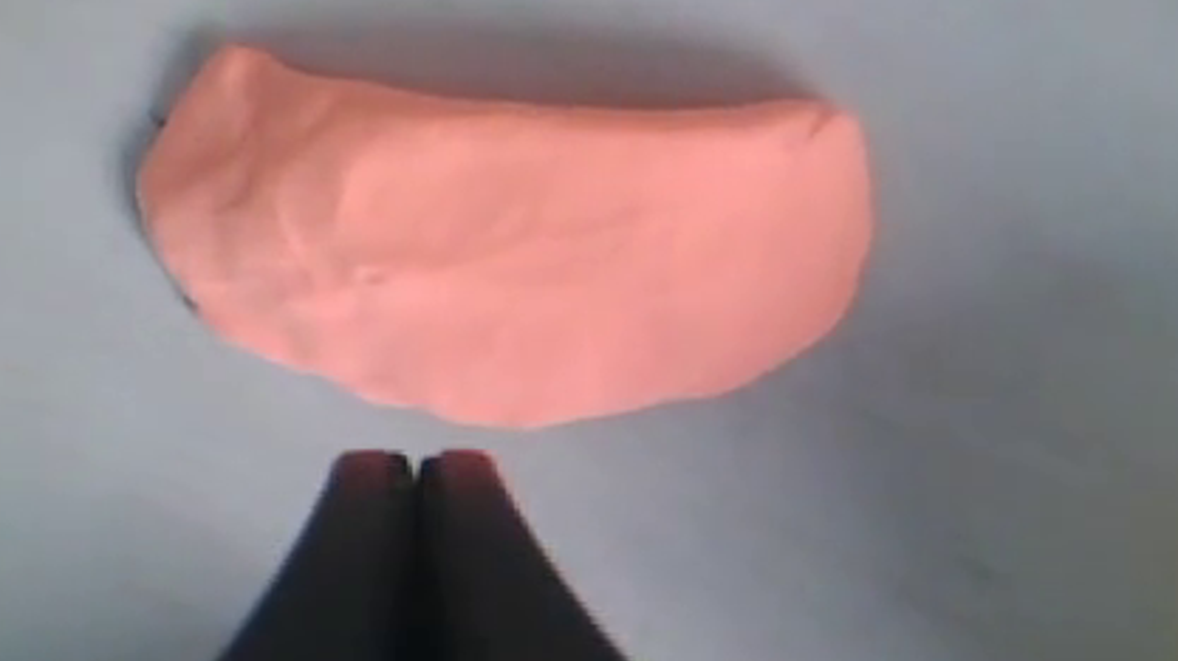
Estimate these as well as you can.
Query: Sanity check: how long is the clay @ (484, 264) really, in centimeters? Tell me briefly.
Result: Measured along its longest side, the clay @ (484, 264) is about 8.9 centimeters.
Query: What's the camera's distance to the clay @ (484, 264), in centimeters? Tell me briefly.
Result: The distance from the camera to the clay @ (484, 264) is 16.9 centimeters.
